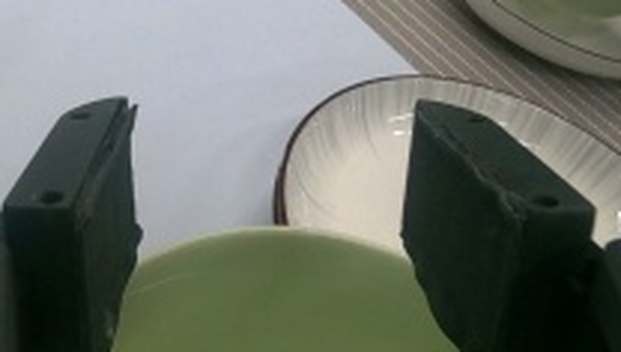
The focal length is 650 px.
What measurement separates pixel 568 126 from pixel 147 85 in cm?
19.7

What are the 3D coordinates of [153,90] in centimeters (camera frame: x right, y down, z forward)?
(-7.6, -4.1, 30.3)

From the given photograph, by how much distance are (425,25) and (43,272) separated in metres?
0.370

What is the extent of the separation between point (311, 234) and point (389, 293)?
2.5 centimetres

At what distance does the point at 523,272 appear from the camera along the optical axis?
0.083 m

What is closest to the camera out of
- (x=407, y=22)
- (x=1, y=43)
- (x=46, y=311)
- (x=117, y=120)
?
(x=46, y=311)

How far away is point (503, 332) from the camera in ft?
0.282

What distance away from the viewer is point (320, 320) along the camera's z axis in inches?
6.66

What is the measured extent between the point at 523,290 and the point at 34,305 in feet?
0.199

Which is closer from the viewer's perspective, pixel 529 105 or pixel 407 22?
pixel 529 105

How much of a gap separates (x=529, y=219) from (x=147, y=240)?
190 mm

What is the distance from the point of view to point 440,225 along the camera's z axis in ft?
0.330

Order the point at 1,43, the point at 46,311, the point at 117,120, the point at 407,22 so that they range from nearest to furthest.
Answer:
the point at 46,311 → the point at 117,120 → the point at 1,43 → the point at 407,22

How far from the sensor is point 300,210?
0.243 meters

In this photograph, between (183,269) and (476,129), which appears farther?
(183,269)

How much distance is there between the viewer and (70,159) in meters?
0.085

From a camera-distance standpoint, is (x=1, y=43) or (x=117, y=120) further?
(x=1, y=43)

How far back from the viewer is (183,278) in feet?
0.486

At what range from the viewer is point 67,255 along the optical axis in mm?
75

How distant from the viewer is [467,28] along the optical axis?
1.402 ft

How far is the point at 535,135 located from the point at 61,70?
22.5cm

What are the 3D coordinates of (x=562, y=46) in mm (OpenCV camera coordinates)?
(142, -74, 387)

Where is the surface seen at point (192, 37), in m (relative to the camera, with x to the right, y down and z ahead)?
(-0.064, -0.074, 0.340)
